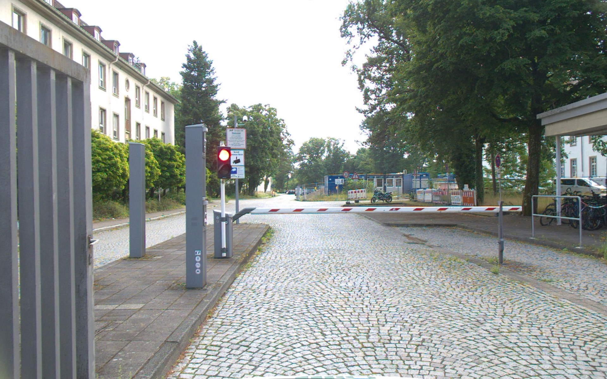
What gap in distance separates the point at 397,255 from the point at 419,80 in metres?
11.1

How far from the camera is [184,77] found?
59.5 metres

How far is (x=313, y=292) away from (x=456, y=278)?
266 centimetres

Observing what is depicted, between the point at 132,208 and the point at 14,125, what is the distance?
8.05 meters

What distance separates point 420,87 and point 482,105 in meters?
3.46

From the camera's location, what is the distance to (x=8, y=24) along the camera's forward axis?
90.6 inches

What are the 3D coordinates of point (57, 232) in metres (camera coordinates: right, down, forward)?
(-1.34, 0.23, 2.72)

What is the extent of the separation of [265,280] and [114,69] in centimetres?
3971

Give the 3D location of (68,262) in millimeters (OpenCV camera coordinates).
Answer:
(-1373, 417, 2917)

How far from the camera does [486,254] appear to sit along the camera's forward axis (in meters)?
11.8

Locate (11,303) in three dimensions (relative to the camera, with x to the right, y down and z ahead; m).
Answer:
(-1.35, 0.51, 2.32)

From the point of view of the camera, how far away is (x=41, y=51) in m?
2.61

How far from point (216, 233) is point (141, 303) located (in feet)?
13.2

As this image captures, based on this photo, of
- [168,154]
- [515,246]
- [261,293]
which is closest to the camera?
[261,293]

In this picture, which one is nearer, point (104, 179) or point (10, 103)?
point (10, 103)

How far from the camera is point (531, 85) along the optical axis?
2025 centimetres

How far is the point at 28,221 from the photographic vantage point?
2567 mm

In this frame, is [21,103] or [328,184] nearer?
[21,103]

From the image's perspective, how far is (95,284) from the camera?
10.5 ft

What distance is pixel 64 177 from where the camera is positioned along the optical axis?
2887mm

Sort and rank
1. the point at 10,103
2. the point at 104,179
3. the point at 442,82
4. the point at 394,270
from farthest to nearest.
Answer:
1. the point at 104,179
2. the point at 442,82
3. the point at 394,270
4. the point at 10,103

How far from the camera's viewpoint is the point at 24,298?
8.04ft

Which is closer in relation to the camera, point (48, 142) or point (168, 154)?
point (48, 142)
